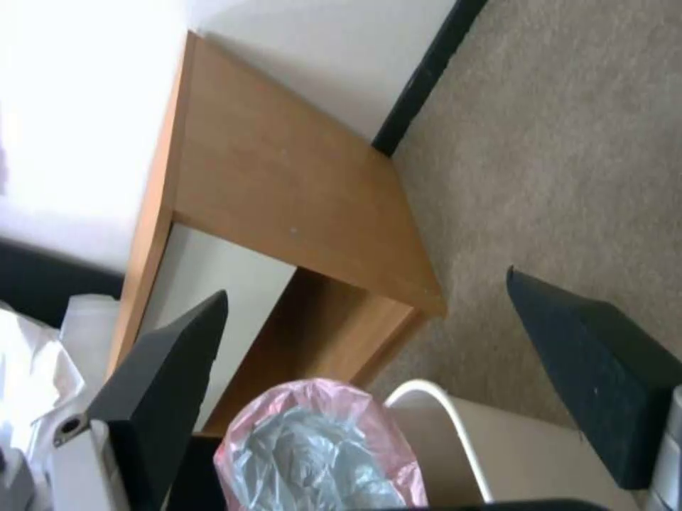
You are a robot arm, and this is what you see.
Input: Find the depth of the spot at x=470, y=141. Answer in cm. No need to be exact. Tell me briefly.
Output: It's about 61 centimeters away.
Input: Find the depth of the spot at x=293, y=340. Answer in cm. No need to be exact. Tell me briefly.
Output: It's about 83 centimeters away.
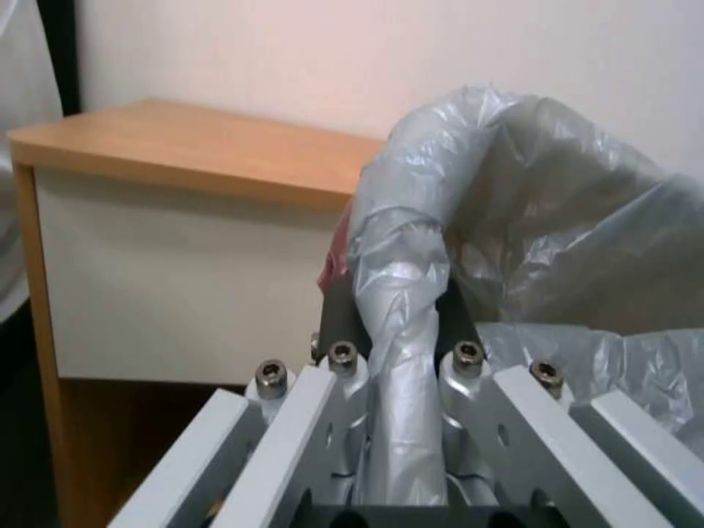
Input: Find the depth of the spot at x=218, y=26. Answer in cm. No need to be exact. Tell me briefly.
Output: It's about 54 centimeters away.
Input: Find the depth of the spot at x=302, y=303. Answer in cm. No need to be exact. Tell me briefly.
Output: It's about 33 centimeters away.
